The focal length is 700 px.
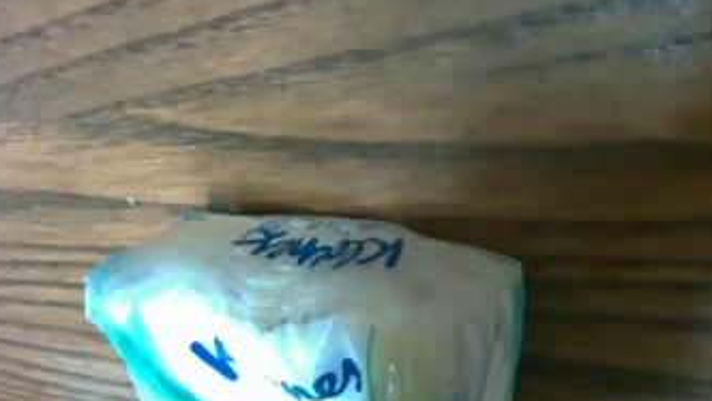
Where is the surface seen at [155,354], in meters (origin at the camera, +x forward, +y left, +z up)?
(0.100, 0.028, -0.022)

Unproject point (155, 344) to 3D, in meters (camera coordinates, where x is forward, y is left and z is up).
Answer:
(0.099, 0.027, -0.020)

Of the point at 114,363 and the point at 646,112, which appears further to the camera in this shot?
the point at 114,363

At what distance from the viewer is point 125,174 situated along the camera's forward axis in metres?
0.117

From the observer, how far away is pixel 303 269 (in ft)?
0.294

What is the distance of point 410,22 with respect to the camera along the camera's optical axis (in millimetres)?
80

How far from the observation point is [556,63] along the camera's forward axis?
7.3 centimetres

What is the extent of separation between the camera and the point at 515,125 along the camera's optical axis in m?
0.079

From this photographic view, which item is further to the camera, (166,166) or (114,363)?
(114,363)

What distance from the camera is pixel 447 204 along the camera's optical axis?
0.088 meters

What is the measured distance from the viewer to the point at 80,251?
0.435 feet

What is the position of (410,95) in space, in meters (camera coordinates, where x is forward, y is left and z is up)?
(0.084, -0.007, 0.013)

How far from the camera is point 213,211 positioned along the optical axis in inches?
4.35

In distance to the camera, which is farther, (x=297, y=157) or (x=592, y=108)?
(x=297, y=157)

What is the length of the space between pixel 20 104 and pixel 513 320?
0.089m

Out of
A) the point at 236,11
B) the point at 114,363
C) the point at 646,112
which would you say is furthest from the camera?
the point at 114,363

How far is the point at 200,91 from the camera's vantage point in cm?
10.1

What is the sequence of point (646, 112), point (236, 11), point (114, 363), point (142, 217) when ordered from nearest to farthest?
point (646, 112), point (236, 11), point (142, 217), point (114, 363)

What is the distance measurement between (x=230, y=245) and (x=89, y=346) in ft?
0.207

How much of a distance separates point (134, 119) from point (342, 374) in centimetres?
5.4

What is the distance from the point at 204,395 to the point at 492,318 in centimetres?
4.2
